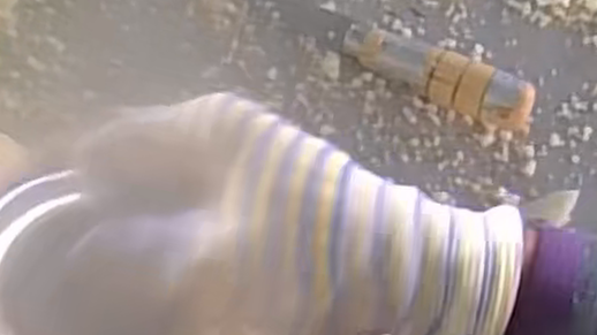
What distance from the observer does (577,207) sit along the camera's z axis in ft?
1.305

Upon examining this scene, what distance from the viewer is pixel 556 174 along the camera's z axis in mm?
409

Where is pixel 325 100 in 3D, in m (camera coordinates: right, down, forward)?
(0.013, -0.033, 0.427)

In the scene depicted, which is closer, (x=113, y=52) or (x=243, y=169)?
(x=243, y=169)

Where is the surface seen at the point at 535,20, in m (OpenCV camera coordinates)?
(0.123, -0.077, 0.447)

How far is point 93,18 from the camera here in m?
0.452

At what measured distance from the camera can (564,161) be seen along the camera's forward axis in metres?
0.413

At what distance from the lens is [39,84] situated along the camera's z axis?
0.433 m

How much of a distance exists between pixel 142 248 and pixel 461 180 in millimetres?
209

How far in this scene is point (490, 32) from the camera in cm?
44.5

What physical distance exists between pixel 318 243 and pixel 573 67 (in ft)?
0.817

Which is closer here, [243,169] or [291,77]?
[243,169]

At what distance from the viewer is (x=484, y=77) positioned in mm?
400

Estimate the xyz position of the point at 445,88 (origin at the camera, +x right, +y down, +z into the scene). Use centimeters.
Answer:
(6.9, -3.7, 40.7)

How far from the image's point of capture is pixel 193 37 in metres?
0.444

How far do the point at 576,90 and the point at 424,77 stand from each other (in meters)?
0.083

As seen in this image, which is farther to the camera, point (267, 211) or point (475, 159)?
point (475, 159)

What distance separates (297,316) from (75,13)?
27.2cm

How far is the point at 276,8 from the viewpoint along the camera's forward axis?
44.9cm

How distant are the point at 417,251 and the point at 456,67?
0.590 feet

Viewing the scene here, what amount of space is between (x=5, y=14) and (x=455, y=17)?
230 mm
